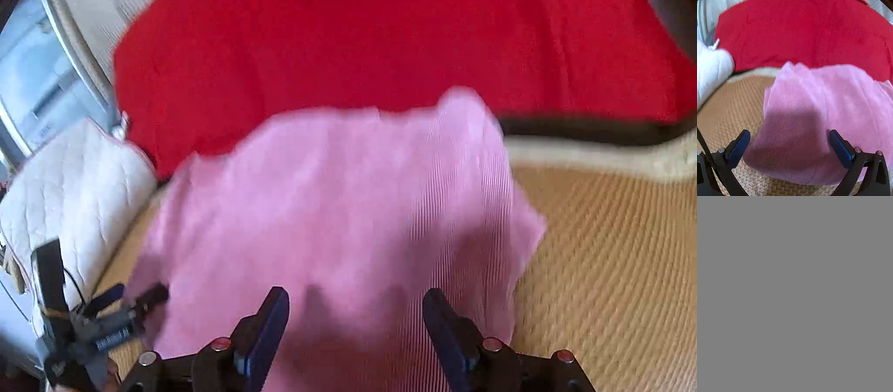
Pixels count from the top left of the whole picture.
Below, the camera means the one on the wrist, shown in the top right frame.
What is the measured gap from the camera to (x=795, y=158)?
0.089 m

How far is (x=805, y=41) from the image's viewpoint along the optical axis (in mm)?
349

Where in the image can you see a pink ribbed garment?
(827,108)

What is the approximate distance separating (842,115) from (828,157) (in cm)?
7.7

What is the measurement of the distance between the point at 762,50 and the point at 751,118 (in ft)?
1.141

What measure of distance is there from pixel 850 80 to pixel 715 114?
32.8 cm

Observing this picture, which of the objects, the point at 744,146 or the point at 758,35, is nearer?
the point at 744,146

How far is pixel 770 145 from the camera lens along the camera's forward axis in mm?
93

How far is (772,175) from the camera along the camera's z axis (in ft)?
0.235

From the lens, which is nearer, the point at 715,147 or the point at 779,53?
the point at 715,147

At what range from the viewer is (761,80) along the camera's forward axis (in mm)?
224

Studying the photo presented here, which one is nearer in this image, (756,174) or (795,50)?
(756,174)

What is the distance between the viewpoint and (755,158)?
0.081 meters

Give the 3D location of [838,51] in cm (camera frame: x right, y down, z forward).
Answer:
(19.2, -20.4, 33.8)

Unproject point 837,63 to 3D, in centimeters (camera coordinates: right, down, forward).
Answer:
(18.2, -14.8, 34.6)

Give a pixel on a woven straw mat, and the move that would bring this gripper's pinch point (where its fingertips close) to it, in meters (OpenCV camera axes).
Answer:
(729, 108), offset (-0.133, -0.021, 0.035)

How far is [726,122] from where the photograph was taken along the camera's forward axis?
141 millimetres

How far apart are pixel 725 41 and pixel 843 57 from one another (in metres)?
0.666

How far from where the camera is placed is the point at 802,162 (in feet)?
0.283
